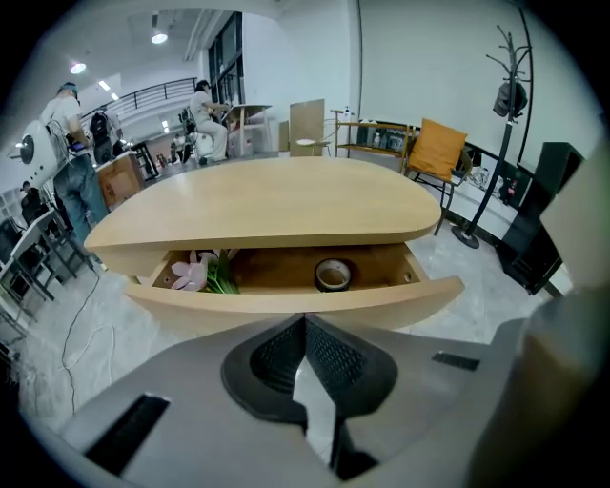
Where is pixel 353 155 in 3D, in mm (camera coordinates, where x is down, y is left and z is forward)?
(-1050, -591, 1535)

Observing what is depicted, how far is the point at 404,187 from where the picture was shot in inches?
10.27

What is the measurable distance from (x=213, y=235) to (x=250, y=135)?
264.8 cm

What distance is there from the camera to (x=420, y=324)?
0.446 metres

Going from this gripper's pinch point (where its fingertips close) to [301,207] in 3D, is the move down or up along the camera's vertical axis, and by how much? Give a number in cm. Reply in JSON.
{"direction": "up", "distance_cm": 9.9}

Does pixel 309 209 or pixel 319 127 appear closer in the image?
pixel 309 209

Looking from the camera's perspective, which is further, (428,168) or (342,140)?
(342,140)

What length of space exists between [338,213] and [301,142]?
1.648 m

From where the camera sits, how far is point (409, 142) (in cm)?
92.5

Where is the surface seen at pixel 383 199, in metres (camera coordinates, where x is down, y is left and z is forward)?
(-0.068, -0.125, 0.204)

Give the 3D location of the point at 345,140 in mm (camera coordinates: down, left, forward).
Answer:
(-1220, -494, 1473)

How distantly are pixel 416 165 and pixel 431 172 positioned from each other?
0.135 meters

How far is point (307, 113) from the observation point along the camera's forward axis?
157.2cm

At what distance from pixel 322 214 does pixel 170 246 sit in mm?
193

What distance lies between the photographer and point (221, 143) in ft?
6.124

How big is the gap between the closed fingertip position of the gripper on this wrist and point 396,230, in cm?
12.1

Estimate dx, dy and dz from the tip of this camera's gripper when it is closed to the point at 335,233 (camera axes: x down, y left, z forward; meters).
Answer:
(-0.062, -0.023, 0.030)

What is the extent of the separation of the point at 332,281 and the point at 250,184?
232 millimetres

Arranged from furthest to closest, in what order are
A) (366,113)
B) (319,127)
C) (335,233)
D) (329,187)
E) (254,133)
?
(254,133) → (319,127) → (366,113) → (329,187) → (335,233)

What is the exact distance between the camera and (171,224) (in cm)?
16.6

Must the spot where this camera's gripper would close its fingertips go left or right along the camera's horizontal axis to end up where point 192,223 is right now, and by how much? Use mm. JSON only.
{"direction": "left", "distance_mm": 156}

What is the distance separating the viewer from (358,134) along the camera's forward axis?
161.4 centimetres

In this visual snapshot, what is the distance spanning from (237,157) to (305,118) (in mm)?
1173

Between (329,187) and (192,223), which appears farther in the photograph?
(329,187)

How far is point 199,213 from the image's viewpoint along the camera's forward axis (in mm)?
184

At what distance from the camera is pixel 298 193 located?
215 mm

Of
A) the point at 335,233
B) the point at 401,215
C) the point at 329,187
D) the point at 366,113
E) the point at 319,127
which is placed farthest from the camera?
the point at 319,127
